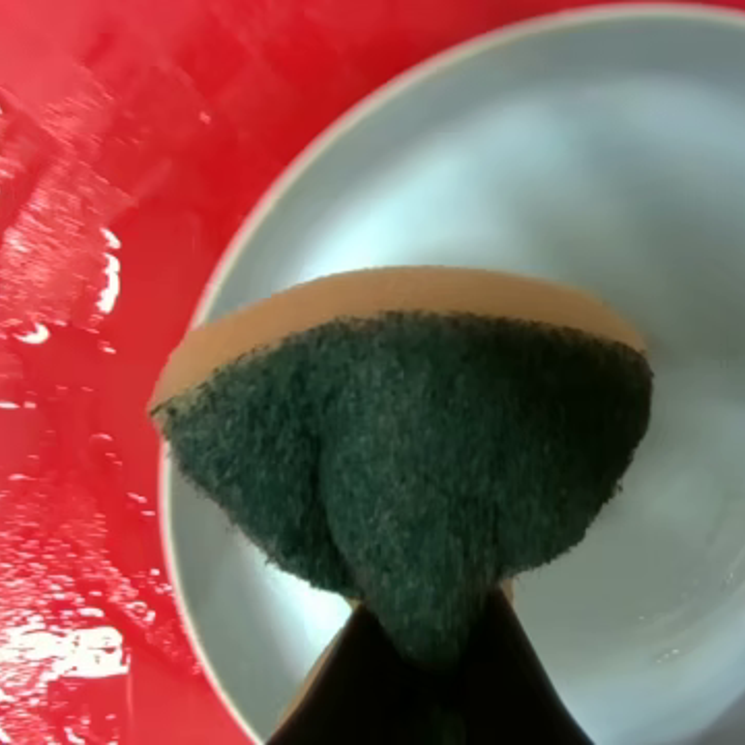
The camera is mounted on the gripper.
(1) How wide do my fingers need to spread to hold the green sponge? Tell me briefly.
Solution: A gripper closing on the green sponge needs an opening of about 39 millimeters.
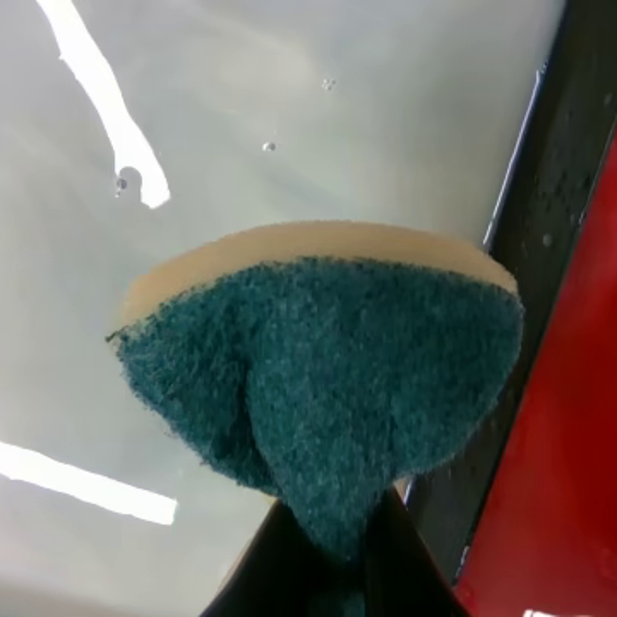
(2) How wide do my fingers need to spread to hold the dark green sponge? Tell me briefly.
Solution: A gripper closing on the dark green sponge needs an opening of about 40 millimeters.
